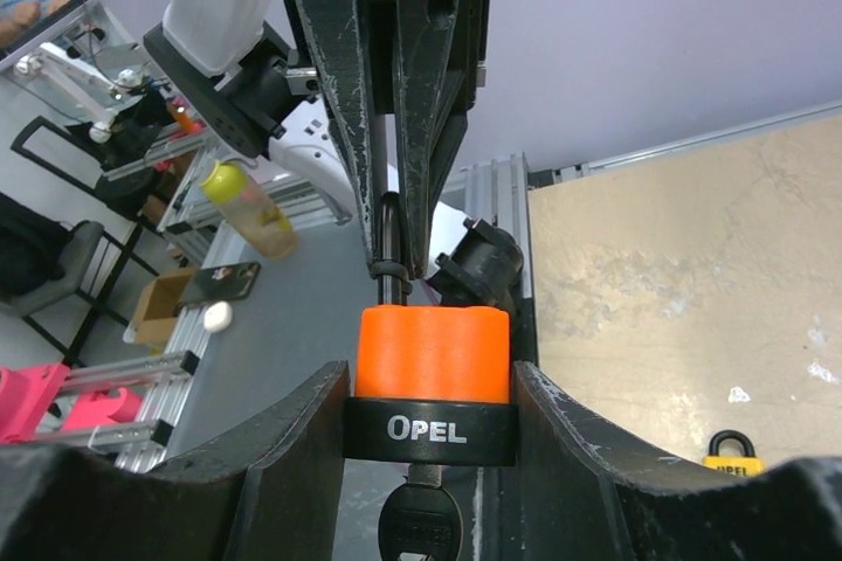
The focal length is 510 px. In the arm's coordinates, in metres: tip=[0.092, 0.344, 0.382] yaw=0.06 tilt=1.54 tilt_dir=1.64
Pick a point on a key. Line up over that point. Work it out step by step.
Key: pixel (419, 524)
Where the gripper would land: (433, 377)
Error right in the image ~ -0.006 m
Error up in the image ~ -0.039 m
Image right, in the arm's axes = (cos(yaw), sin(yaw)) = (cos(0.06), sin(0.06)) = (0.998, 0.060)
Image up, in the arm's axes = (-sin(yaw), cos(yaw)) = (-0.060, 0.998)
Move = error right * image right + error up * image up = -0.006 * (0.998, 0.060) + (-0.039) * (-0.060, 0.998) = (-0.004, -0.039) m
Goal = tip + move = (0.092, 0.344) + (-0.004, -0.039) = (0.088, 0.305) m
Length of the move = sqrt((-0.004)**2 + (-0.039)**2) = 0.039 m
Lined up already (within 0.02 m)? 0.039 >= 0.02, so no
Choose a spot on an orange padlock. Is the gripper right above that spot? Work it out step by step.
Orange padlock: pixel (432, 351)
Where the gripper would land: (433, 377)
Error right in the image ~ 0.006 m
Error up in the image ~ -0.003 m
Image right, in the arm's axes = (cos(yaw), sin(yaw)) = (cos(0.06), sin(0.06)) = (0.998, 0.060)
Image up, in the arm's axes = (-sin(yaw), cos(yaw)) = (-0.060, 0.998)
Move = error right * image right + error up * image up = 0.006 * (0.998, 0.060) + (-0.003) * (-0.060, 0.998) = (0.006, -0.003) m
Goal = tip + move = (0.092, 0.344) + (0.006, -0.003) = (0.098, 0.341) m
Length of the move = sqrt(0.006**2 + (-0.003)**2) = 0.007 m
Lined up (within 0.02 m)? 0.007 < 0.02, so yes
